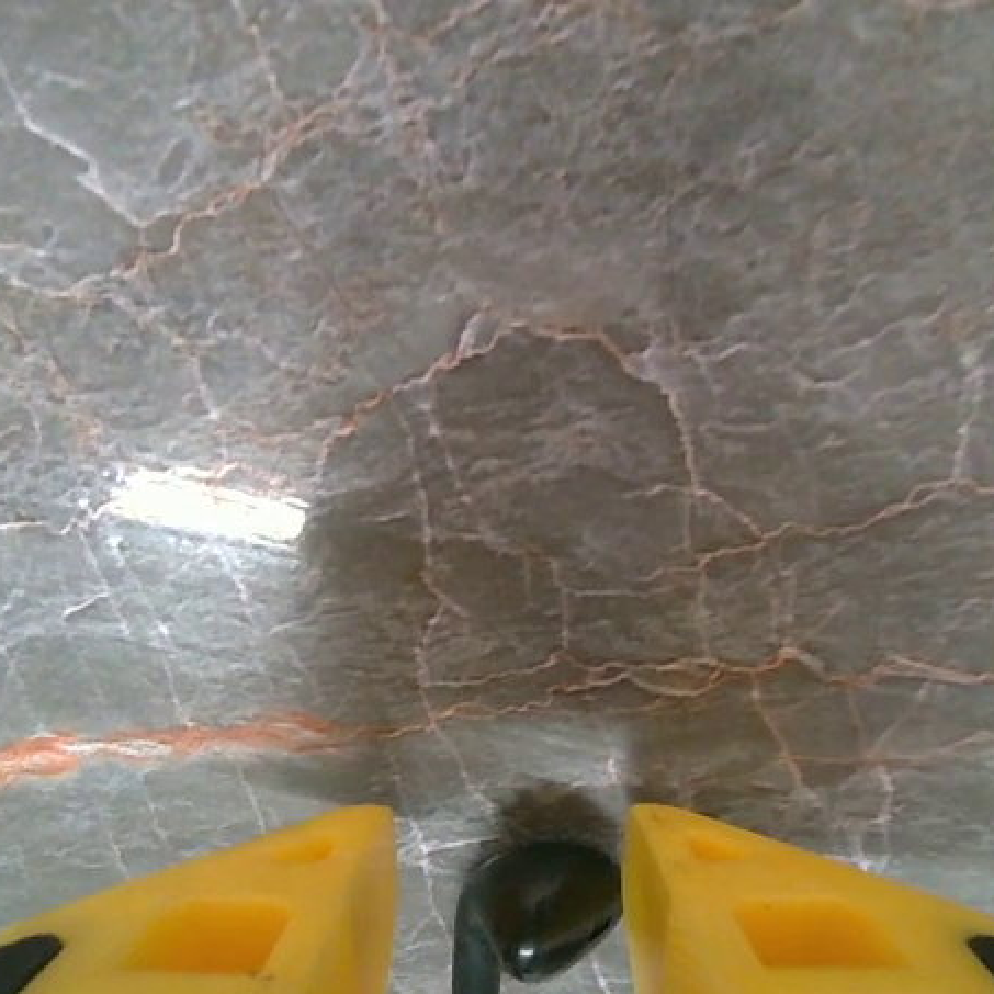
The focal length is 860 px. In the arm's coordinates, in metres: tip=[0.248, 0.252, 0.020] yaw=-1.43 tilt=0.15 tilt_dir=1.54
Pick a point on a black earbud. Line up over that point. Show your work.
Black earbud: at (538, 907)
Going straight down, the gripper lands at: (512, 828)
Gap right in the picture ≈ 0.005 m
Gap up in the picture ≈ -0.004 m
Picture right, in the arm's axes = (cos(yaw), sin(yaw)) = (cos(-1.43), sin(-1.43)) = (0.140, -0.990)
Picture up, in the arm's axes = (-sin(yaw), cos(yaw)) = (0.990, 0.140)
Move = gap right × picture right + gap up × picture up = 0.005 × (0.140, -0.990) + (-0.004) × (0.990, 0.140) = (-0.003, -0.006) m
New position = tip + move = (0.248, 0.252) + (-0.003, -0.006) = (0.245, 0.246) m
Distance to move = √((-0.003)² + (-0.006)²) = 0.007 m
Lined up before moving (within 0.02 m)? 0.007 < 0.02, so yes
